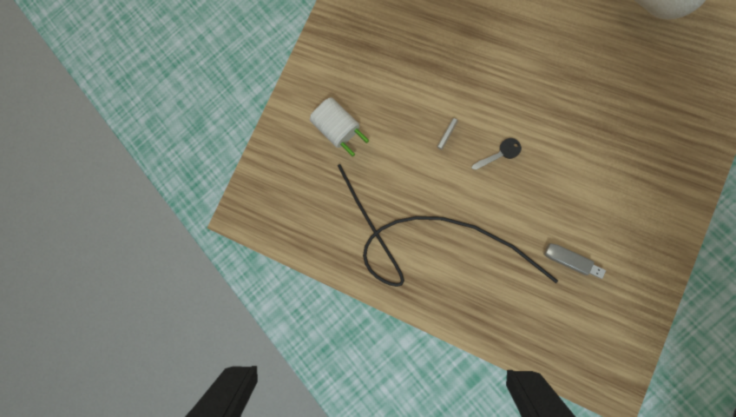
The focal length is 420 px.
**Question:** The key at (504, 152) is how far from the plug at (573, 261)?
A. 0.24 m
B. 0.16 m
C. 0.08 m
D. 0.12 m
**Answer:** D. 0.12 m

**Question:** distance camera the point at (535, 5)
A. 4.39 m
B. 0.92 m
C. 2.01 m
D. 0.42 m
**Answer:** D. 0.42 m

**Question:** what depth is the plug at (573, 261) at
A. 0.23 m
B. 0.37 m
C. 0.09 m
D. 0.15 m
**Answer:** B. 0.37 m

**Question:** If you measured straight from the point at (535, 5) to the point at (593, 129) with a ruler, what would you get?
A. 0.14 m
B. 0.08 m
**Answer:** A. 0.14 m

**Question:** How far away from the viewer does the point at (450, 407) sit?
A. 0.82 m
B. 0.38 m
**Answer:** B. 0.38 m

